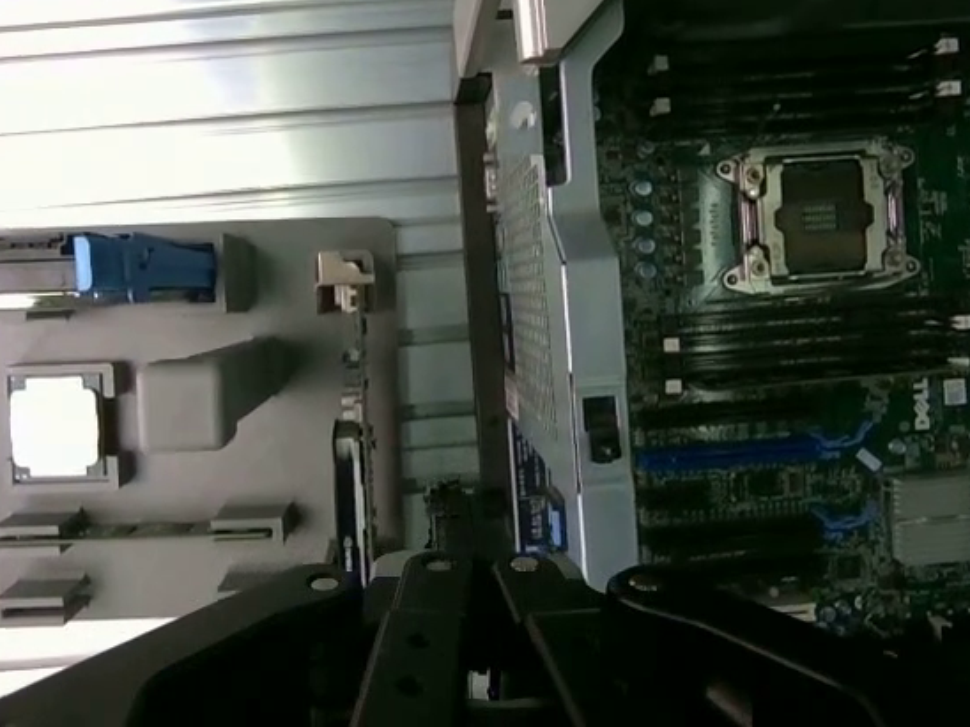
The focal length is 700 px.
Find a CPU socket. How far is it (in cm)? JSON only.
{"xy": [816, 204], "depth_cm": 34.9}
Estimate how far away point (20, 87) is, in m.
0.366
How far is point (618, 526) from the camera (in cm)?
20.4
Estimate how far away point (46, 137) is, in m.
0.368
